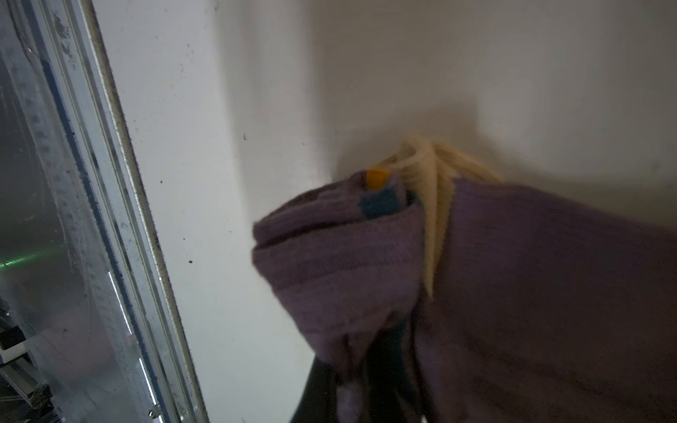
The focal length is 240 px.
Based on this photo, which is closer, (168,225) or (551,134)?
(551,134)

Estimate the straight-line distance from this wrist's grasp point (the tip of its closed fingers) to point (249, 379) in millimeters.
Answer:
119

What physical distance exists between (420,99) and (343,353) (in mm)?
76

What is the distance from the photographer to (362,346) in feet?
0.219

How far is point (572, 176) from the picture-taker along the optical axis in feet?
0.219

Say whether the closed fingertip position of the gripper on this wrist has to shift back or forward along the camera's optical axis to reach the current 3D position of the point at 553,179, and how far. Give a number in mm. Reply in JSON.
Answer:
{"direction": "back", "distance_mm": 25}

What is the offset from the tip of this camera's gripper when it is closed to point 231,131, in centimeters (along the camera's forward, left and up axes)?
(2.0, 5.5, 8.4)

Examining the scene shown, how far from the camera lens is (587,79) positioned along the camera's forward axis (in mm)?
61

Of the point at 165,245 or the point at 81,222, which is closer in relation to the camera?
the point at 165,245

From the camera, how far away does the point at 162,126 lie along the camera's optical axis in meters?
0.137

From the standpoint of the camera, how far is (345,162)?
0.095 meters

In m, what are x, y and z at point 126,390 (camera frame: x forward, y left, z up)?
(0.269, 0.251, -0.197)

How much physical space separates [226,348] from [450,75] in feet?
0.663

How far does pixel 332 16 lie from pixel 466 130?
0.192 feet

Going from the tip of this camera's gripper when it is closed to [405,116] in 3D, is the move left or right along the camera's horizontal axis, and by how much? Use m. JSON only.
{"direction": "right", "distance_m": 0.021}

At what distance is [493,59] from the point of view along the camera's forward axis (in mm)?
67

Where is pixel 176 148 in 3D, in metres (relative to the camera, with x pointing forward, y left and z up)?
(0.136, 0.098, 0.031)

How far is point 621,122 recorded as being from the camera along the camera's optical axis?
6.0 cm

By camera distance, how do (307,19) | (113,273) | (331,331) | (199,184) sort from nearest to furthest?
(331,331) < (307,19) < (199,184) < (113,273)

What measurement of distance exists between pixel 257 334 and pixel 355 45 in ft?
0.513

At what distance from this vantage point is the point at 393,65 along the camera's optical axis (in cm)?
7.8

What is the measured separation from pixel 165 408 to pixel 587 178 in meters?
0.366

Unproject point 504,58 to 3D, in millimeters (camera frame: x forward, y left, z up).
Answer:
(66, -44, 38)

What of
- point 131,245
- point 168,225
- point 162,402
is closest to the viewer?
point 168,225

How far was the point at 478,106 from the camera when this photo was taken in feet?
0.235

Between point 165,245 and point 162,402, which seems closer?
point 165,245

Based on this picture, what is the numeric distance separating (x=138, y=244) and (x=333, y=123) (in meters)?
0.187
